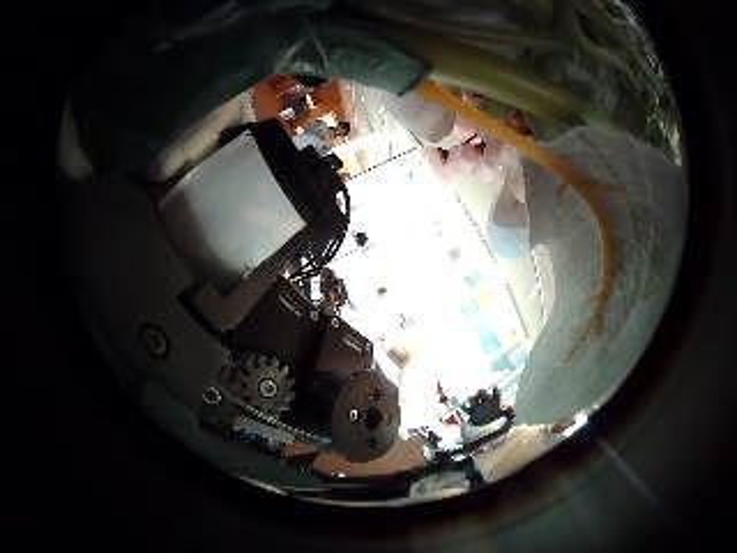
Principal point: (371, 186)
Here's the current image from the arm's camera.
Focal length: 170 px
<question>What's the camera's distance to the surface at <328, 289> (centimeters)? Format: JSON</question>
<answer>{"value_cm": 36.8}</answer>
